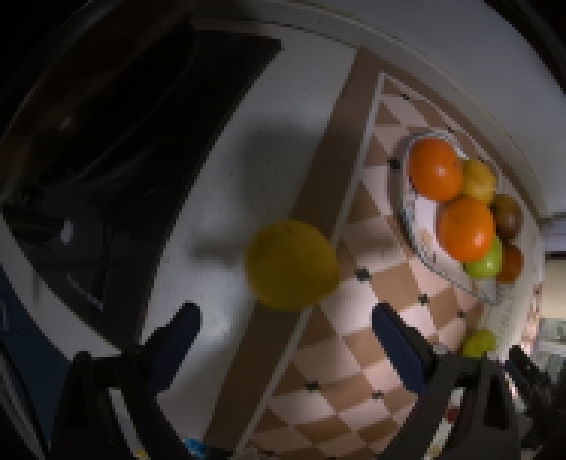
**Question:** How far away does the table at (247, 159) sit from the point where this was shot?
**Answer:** ~18.4 cm

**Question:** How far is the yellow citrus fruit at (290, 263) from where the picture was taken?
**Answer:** ~12.3 cm

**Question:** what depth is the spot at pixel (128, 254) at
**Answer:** ~16.3 cm

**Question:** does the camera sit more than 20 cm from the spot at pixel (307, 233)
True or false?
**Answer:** false

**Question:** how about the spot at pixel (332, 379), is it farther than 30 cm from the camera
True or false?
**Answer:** false

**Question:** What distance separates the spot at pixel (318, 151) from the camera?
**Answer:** ~19.0 cm

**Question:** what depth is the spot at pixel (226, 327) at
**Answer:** ~17.3 cm

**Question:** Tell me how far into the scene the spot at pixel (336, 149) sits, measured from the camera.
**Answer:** ~19.3 cm

